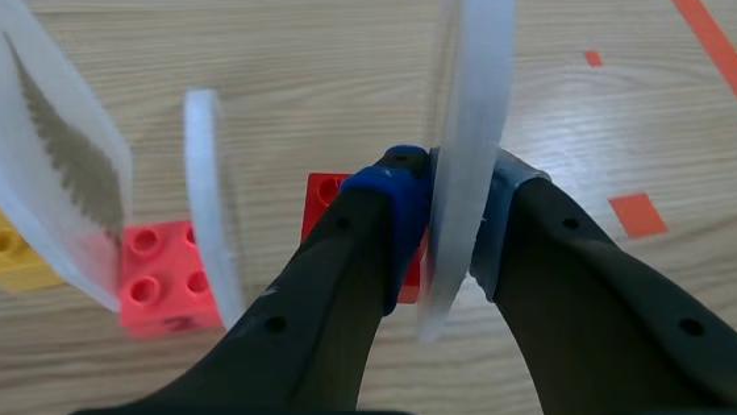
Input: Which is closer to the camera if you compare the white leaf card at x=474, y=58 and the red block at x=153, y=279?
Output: The white leaf card
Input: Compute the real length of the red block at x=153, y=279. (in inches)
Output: 1.3 inches
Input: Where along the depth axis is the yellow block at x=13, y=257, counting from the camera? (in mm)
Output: 159 millimeters
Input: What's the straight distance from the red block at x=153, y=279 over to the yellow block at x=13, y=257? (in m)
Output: 0.045 meters
